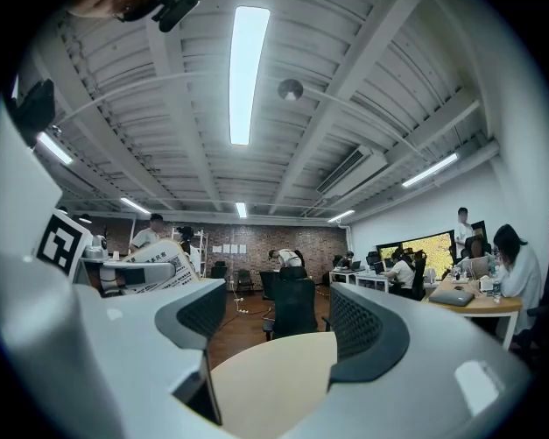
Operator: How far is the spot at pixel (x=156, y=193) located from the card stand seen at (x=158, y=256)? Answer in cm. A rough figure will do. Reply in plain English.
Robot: 381 centimeters or so.
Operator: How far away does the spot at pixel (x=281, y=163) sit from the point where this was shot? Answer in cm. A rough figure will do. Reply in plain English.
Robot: It's 237 centimeters away.
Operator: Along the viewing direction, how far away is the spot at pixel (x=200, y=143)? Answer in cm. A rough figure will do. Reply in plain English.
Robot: Close to 172 centimeters.
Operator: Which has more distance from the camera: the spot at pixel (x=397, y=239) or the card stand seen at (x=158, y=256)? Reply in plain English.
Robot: The spot at pixel (x=397, y=239).
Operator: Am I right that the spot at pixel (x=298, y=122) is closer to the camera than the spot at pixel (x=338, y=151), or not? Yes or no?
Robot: Yes.
